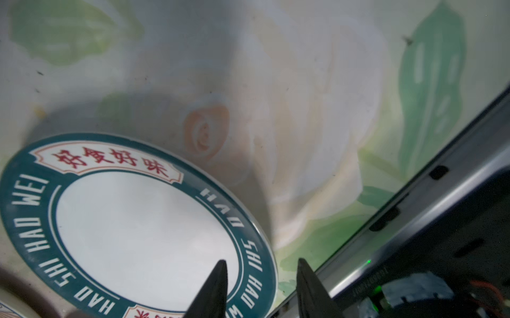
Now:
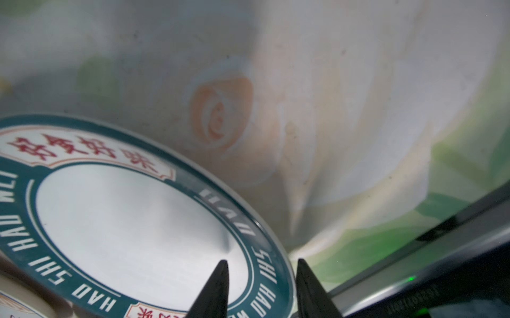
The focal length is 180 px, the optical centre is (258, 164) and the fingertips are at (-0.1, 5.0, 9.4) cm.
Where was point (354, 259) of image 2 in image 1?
[319, 247]
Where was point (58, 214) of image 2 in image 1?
[75, 217]
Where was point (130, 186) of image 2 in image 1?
[142, 190]
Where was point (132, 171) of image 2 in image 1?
[146, 177]
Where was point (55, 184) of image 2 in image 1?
[78, 189]
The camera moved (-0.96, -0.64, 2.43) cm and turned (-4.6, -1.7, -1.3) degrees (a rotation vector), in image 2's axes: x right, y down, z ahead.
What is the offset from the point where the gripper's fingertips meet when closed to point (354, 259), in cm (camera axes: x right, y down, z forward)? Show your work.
Same point in image 1: (319, 247)
Lens distortion: small
Without the rotation = (319, 247) rotated by (4.6, 1.7, 1.3) degrees = (321, 232)
Shift in x = 321 - 354 = -33 px
Pixels from centre = 321 - 258 = 63 px
Depth = (focal length × move right - pixels from centre × move ahead) / shift = (180 × (-0.96) - 63 × 2.43) / (-33) = (-172.8 - 153.09) / (-33) = -325.89 / (-33) = 9.9 cm
Right of the camera ≈ 5.3 cm
Down from the camera ≈ 4.8 cm
Offset = (right, down, depth) - fingertips = (5.3, 4.8, 9.9) - (-0.1, 5.0, 9.4) = (5.4, -0.2, 0.5) cm
Between the fingers? no
